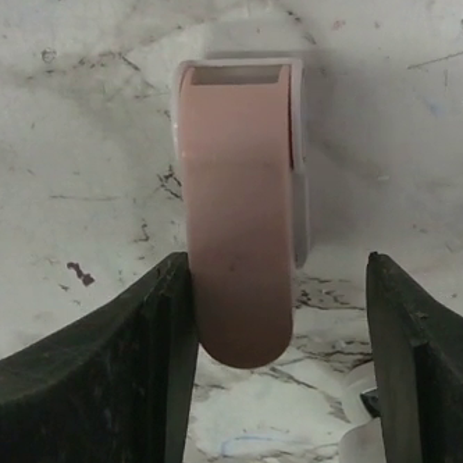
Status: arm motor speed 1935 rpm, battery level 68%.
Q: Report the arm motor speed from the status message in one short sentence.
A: The arm motor speed is 1935 rpm.
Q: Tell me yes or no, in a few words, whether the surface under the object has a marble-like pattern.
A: Yes, it looks marbled.
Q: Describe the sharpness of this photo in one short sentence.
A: The photo looks slightly soft and grainy.
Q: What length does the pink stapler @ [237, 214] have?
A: 0.071 m.
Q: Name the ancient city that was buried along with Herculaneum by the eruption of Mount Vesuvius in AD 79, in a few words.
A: The city of Pompeii
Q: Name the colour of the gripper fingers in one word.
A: Black
